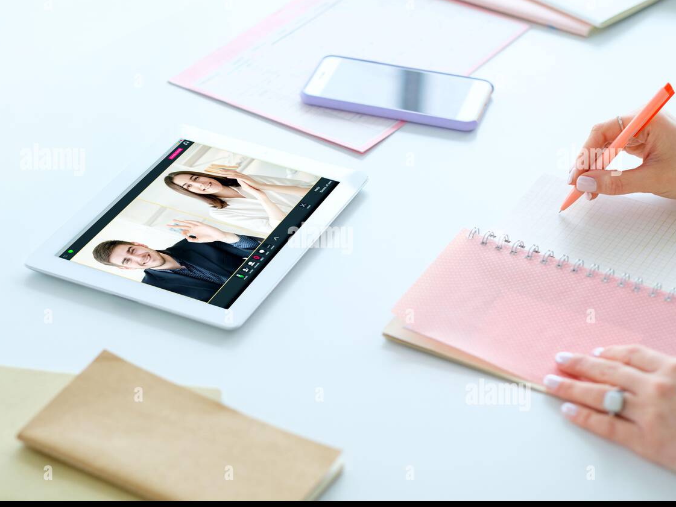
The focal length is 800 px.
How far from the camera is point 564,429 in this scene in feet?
2.28

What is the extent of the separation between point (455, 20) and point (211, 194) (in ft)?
2.06

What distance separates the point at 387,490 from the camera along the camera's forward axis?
65 centimetres

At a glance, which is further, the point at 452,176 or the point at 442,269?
the point at 452,176

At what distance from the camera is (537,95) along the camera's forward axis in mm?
1169

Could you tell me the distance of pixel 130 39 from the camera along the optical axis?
1311 mm

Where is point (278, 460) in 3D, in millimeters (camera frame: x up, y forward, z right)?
(-170, 652, -49)

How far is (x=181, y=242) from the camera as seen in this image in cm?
86

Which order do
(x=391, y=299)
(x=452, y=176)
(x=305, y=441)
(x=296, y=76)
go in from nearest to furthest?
(x=305, y=441) → (x=391, y=299) → (x=452, y=176) → (x=296, y=76)

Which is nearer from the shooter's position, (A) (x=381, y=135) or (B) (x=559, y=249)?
(B) (x=559, y=249)

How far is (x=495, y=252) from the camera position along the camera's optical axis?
86 centimetres

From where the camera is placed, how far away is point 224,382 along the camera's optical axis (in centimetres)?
74

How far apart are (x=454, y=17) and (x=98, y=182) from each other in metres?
0.69

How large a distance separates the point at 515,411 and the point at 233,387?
256mm

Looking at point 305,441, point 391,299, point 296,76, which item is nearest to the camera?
point 305,441

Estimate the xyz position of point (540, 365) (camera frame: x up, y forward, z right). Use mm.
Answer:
(-103, 742, 188)

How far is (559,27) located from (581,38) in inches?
1.5

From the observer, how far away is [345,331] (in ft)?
2.61

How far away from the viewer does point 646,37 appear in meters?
1.31

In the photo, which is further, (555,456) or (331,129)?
(331,129)

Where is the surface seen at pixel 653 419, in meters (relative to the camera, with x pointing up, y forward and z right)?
(-0.14, 0.67, 0.26)

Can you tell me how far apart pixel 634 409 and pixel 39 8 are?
120 centimetres

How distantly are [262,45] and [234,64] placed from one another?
7 centimetres
